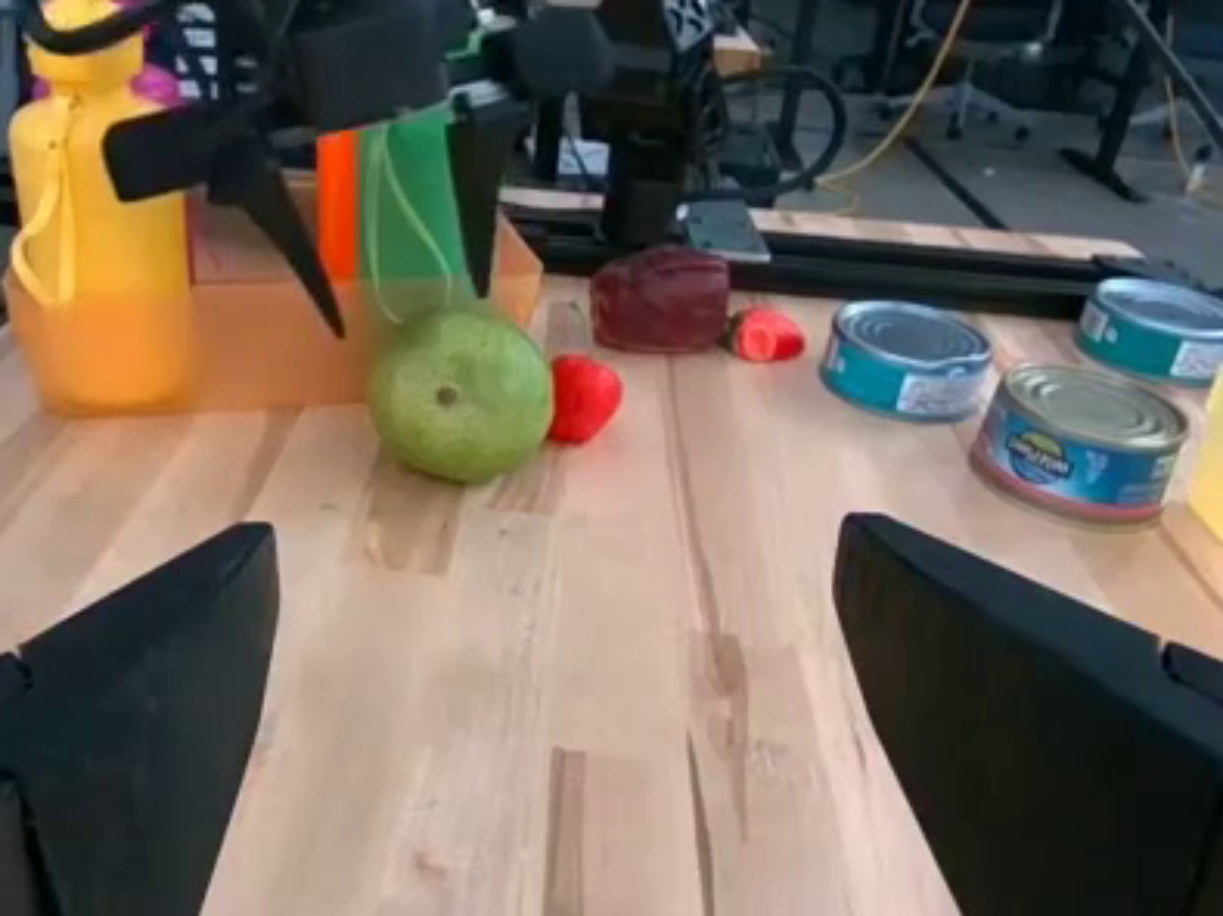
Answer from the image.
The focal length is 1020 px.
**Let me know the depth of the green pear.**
16.3 inches

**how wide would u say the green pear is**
3.0 inches

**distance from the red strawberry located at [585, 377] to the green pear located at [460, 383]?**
3.5 inches

